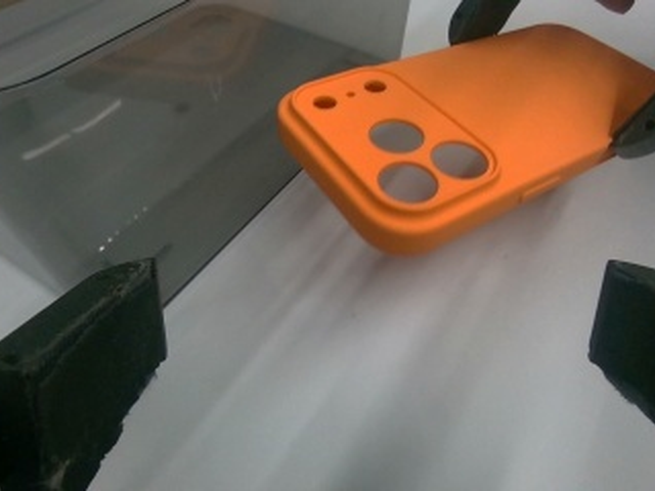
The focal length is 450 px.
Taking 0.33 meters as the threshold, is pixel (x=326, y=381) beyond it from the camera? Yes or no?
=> No.
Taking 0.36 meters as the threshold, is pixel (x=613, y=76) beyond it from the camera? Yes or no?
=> No.
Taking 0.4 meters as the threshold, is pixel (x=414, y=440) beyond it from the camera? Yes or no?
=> No.
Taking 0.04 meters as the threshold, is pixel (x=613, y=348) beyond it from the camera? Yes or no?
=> Yes.
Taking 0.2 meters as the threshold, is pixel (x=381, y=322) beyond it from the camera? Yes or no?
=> No.
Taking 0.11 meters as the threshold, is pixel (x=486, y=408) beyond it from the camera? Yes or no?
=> Yes.
